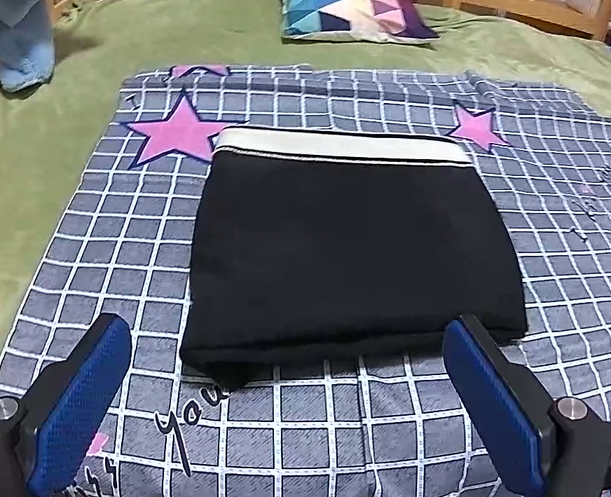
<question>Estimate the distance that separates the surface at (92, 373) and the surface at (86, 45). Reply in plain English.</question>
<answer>Taking depth into account, the surface at (92, 373) and the surface at (86, 45) are 99.0 centimeters apart.</answer>
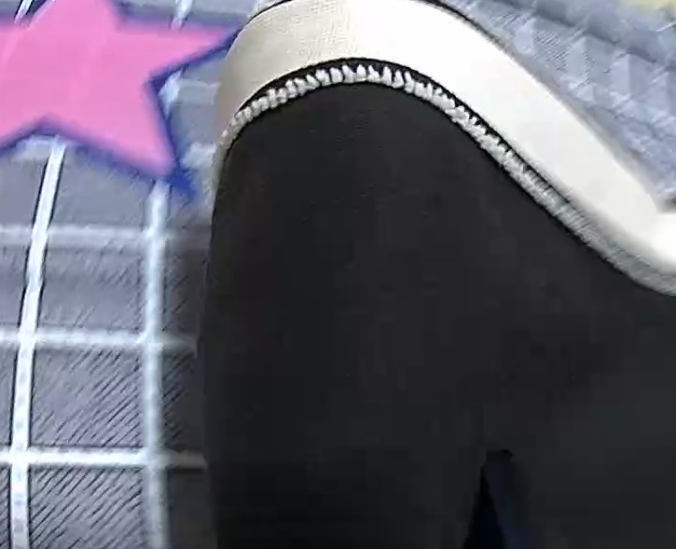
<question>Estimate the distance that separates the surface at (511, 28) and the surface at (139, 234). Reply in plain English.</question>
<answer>Taking depth into account, the surface at (511, 28) and the surface at (139, 234) are 28.1 centimeters apart.</answer>
